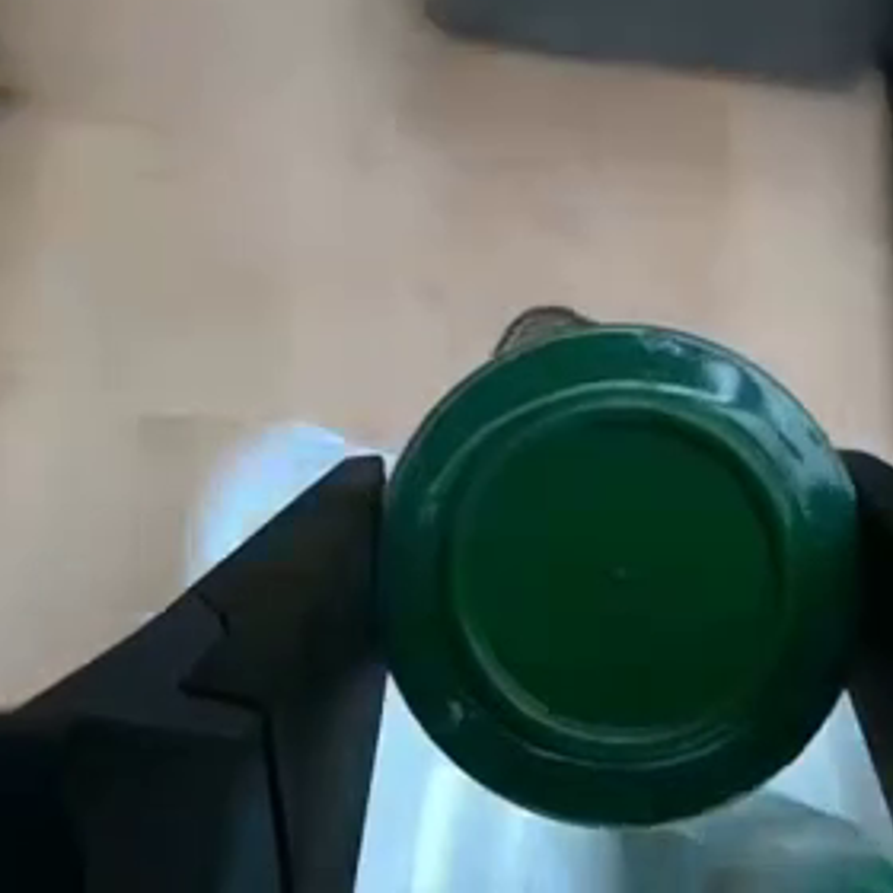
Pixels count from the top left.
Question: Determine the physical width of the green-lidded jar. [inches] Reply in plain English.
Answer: About 1.6 inches, judging by the image.

